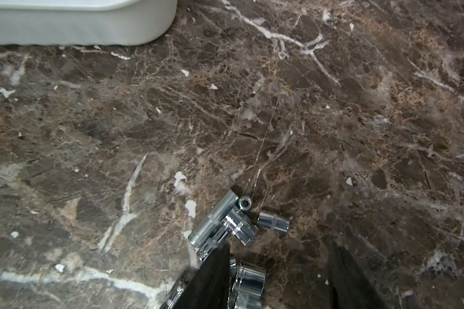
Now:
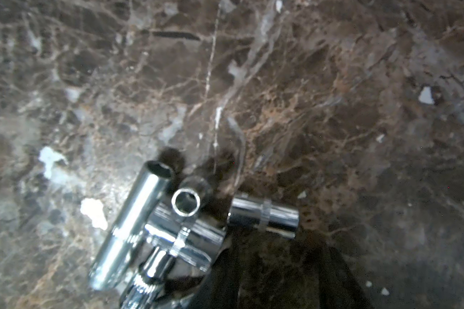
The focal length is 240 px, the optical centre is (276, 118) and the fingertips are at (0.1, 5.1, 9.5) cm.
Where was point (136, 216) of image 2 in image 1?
[222, 211]
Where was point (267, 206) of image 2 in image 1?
[275, 218]
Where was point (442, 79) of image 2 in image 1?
[356, 175]
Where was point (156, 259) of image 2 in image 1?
[224, 235]
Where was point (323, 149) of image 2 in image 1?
[302, 197]
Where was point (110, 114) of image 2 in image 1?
[212, 162]
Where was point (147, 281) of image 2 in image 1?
[217, 245]
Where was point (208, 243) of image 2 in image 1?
[247, 229]
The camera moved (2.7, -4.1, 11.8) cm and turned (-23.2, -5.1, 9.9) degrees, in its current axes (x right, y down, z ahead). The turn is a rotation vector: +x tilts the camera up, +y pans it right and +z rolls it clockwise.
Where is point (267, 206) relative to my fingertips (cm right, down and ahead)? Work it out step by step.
In image 1: (275, 218)
Lens distortion: small
With the camera's turn undone = (275, 218) rotated by (23.2, 5.1, -9.9) degrees = (304, 113)
Parallax in y = 113 - 206 = -93 px
Pixels from centre = 113 - 118 = -5 px
Depth = (focal length * move down - pixels from centre * move ahead) / parallax = (240 * (-4.1) - (-5) * 11.8) / (-93) = (-984 - (-59)) / (-93) = -925 / (-93) = 9.9 cm
Right of the camera ≈ -0.4 cm
Down from the camera ≈ 3.4 cm
Offset = (right, down, depth) - fingertips = (-0.4, 3.4, 9.9) - (0.1, 5.1, 9.5) = (-0.5, -1.7, 0.4) cm
Between the fingers? maybe
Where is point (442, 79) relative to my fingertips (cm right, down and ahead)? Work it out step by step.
In image 1: (356, 175)
Lens distortion: small
With the camera's turn undone = (356, 175) rotated by (23.2, 5.1, -9.9) degrees = (381, 60)
Parallax in x = 381 - 442 = -61 px
Pixels from centre = 381 - 276 = 105 px
Depth = (focal length * move right - pixels from centre * move ahead) / parallax = (240 * 2.7 - 105 * 11.8) / (-61) = (648 - 1239) / (-61) = -591 / (-61) = 9.7 cm
Right of the camera = (x - centre x) * depth / focal length = (442 - 276) * 9.7 / 240 = 6.7 cm
Down from the camera = (y - centre y) * depth / focal length = (79 - 118) * 9.7 / 240 = -1.6 cm
Offset = (right, down, depth) - fingertips = (6.7, -1.6, 9.7) - (0.1, 5.1, 9.5) = (6.6, -6.7, 0.2) cm
Between the fingers? no
